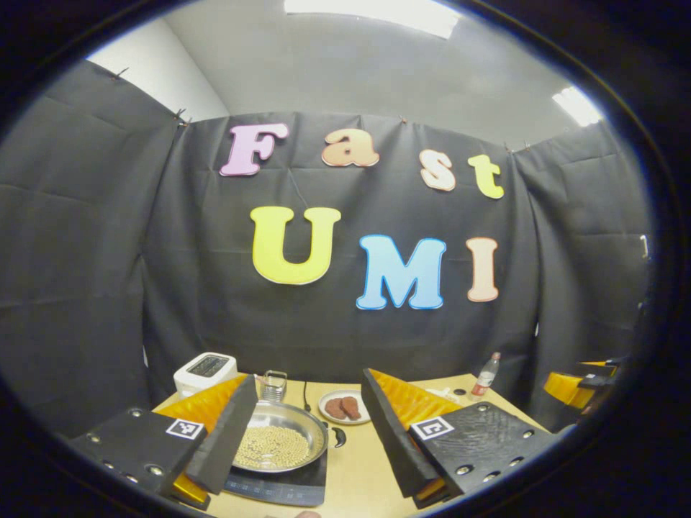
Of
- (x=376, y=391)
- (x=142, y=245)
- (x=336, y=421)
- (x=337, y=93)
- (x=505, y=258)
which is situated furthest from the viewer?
(x=337, y=93)

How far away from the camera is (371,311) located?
769 millimetres

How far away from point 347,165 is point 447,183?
411mm

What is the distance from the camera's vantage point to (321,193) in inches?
29.97

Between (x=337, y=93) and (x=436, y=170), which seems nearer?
(x=436, y=170)

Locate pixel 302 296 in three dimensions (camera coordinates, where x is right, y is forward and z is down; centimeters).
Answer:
(-14.1, 74.6, 14.1)

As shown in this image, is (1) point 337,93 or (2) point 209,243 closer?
(2) point 209,243

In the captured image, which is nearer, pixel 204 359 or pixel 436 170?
pixel 204 359

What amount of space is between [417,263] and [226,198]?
727 mm

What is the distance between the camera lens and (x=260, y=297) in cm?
72.7

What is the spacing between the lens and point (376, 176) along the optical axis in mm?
786

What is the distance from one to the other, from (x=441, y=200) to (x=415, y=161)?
198 millimetres

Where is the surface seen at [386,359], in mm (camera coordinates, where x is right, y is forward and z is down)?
(164, 774, 419)

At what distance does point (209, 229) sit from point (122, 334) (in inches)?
28.22

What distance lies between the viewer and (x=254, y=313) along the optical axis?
72.3 cm

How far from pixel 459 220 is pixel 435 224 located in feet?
0.392

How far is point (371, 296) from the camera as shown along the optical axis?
2.486 ft

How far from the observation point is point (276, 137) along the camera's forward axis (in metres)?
0.748

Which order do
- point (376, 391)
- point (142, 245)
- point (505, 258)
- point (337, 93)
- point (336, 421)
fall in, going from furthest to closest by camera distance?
point (337, 93) > point (505, 258) > point (142, 245) > point (336, 421) > point (376, 391)

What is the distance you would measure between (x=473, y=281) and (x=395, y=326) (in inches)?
14.94

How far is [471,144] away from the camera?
86.1cm

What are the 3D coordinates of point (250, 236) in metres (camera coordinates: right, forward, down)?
(-0.320, 0.726, -0.089)

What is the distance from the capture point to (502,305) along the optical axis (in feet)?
2.786
